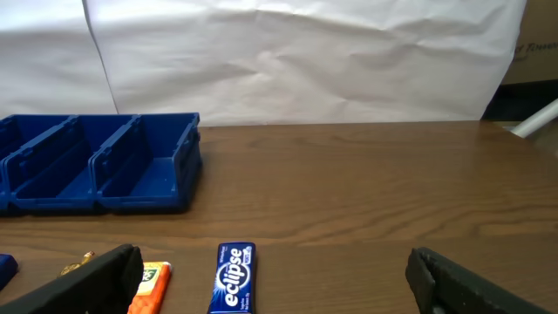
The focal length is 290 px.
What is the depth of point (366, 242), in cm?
33.0
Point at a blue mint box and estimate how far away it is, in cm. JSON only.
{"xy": [235, 275], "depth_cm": 26.4}
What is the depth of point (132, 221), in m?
0.358
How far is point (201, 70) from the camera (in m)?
0.541
